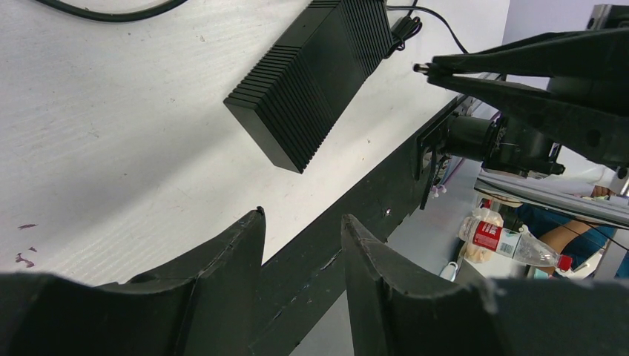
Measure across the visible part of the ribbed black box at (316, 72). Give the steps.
Real span ≈ 6.7 cm
Opposite edges: (279, 39), (349, 101)
Apparent span = sqrt((349 - 279)^2 + (101 - 39)^2) = 94 px
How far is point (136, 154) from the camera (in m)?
0.162
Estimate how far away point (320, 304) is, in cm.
35.4
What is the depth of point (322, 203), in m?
0.304
